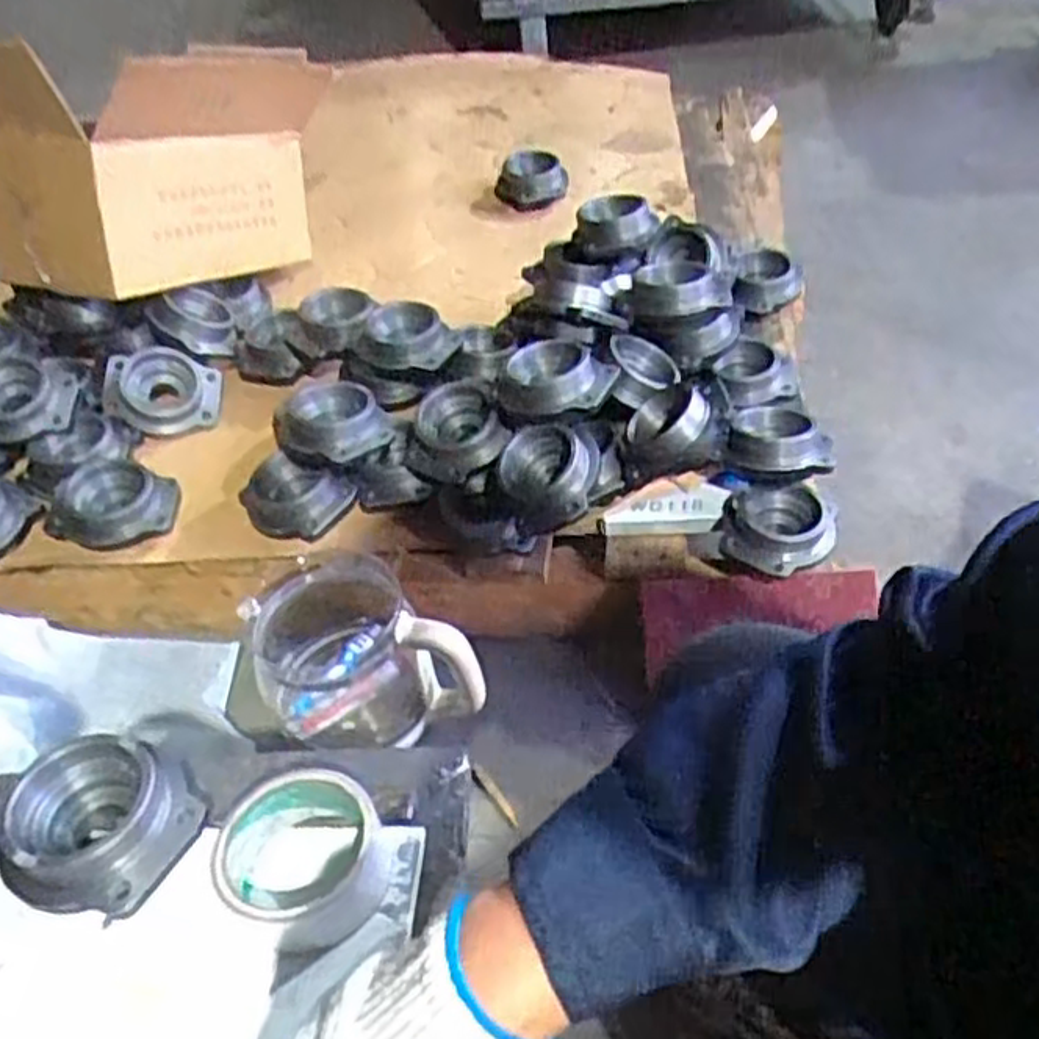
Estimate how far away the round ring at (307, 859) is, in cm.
55.1
